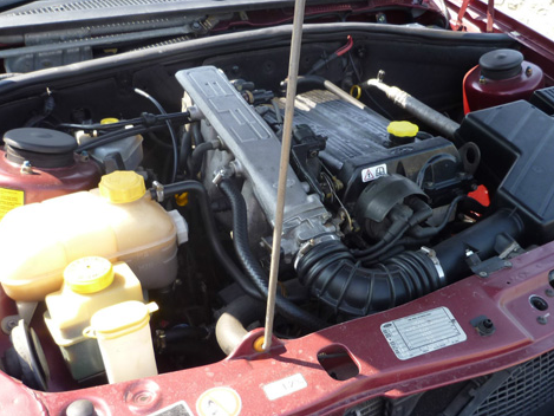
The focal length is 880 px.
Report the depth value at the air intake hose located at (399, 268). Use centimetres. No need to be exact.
108 centimeters
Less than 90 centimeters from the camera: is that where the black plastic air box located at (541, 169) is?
No
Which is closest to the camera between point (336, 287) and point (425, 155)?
Point (336, 287)
